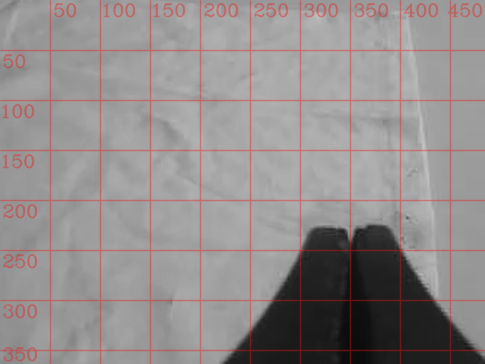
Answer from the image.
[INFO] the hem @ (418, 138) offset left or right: 4.8 cm to the right
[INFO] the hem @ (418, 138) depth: 43.5 cm
